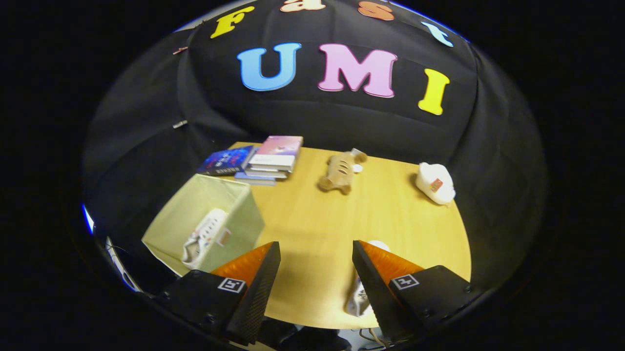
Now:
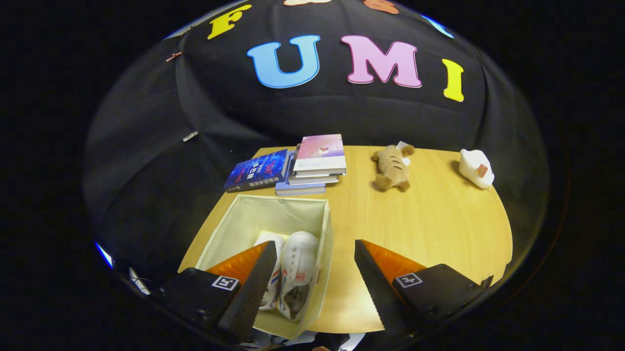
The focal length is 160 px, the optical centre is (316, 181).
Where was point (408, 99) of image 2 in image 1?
[378, 108]
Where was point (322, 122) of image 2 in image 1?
[291, 124]
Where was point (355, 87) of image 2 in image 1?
[325, 93]
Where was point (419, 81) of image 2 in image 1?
[392, 91]
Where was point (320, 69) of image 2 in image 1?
[295, 75]
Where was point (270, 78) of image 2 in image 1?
[252, 81]
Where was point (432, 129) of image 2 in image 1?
[400, 140]
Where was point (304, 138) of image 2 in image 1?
[270, 137]
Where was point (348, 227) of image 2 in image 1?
[280, 217]
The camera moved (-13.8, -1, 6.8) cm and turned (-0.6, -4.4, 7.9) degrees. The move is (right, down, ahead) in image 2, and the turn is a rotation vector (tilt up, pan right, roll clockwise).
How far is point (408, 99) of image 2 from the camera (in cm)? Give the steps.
In image 1: (378, 108)
Lens distortion: too large to triangulate
Depth ≈ 53.1 cm
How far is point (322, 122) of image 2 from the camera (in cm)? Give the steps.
In image 1: (291, 124)
Lens distortion: too large to triangulate
Depth ≈ 67.8 cm
